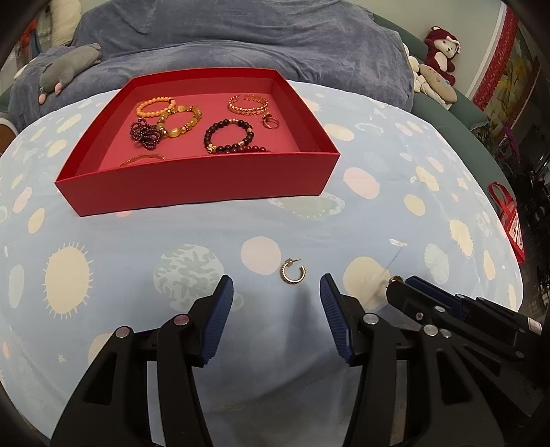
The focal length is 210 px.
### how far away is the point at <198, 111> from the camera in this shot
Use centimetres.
24.2 centimetres

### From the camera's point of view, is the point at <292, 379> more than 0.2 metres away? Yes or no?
no

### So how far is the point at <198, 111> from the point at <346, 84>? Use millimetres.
820 millimetres

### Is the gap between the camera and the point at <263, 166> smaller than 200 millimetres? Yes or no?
yes

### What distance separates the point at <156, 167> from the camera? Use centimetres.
12.5 centimetres

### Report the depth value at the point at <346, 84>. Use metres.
0.760 metres

